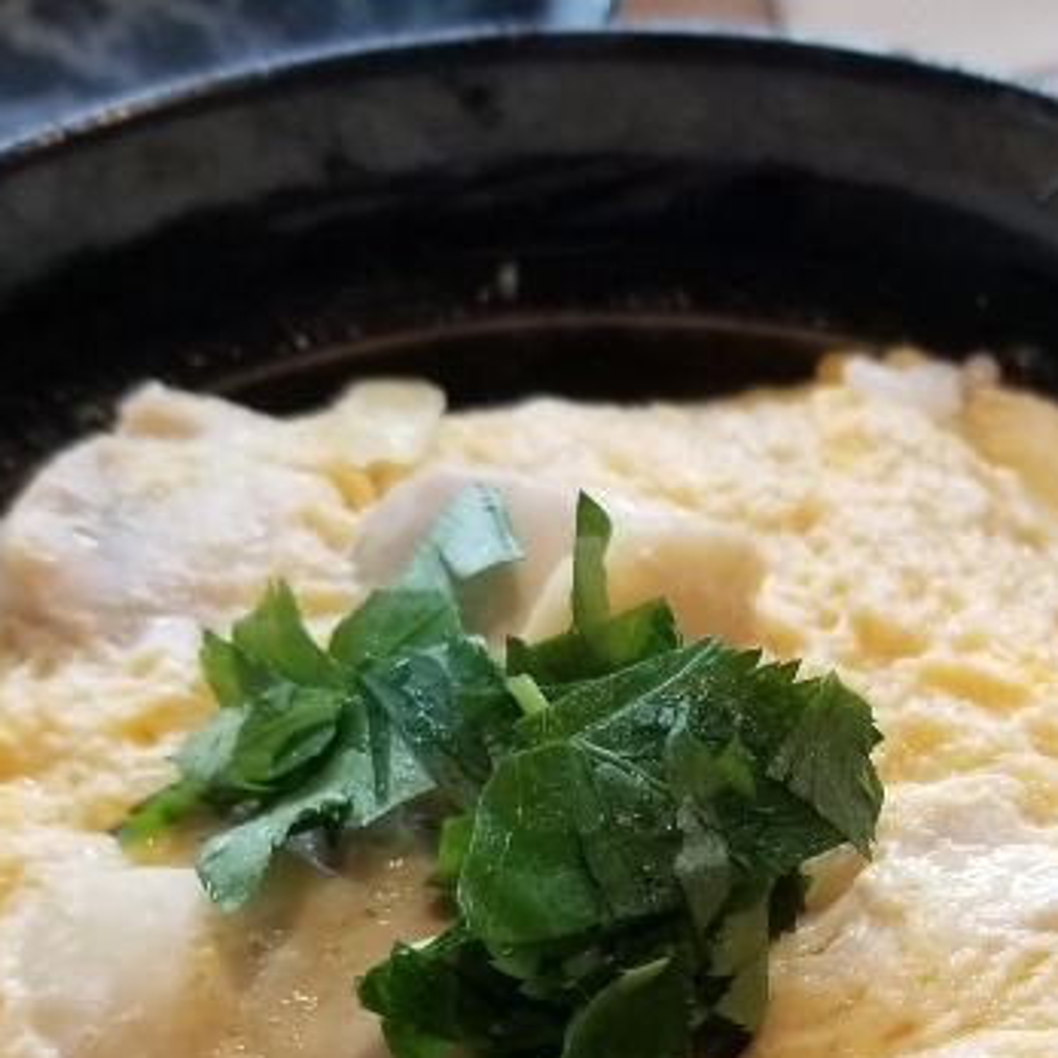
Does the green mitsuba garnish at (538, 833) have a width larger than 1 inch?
Yes
